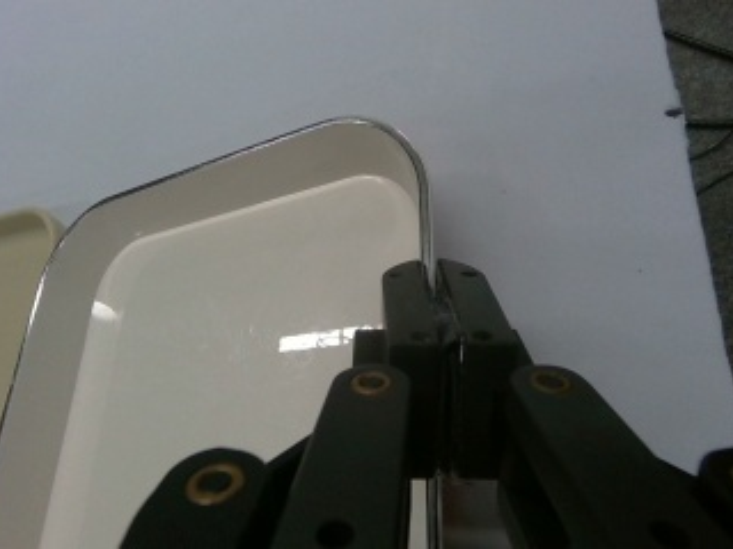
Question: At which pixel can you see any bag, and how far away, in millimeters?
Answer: I'd need a view that shows the bag, and this one doesn't.

Question: Less than 200 mm between the lens and the surface at <628, 188>?
Answer: Yes.

Question: At which pixel can you see a metal tray, and how far away, in millimeters?
Answer: <246, 298>, 166 mm

Question: Which of the surface at <718, 186> or the surface at <603, 131> is the shorter distance from the camera? Use a full sentence.
Answer: When the surface at <718, 186> and the surface at <603, 131> are compared by distance to the camera, the closer is the surface at <603, 131>.

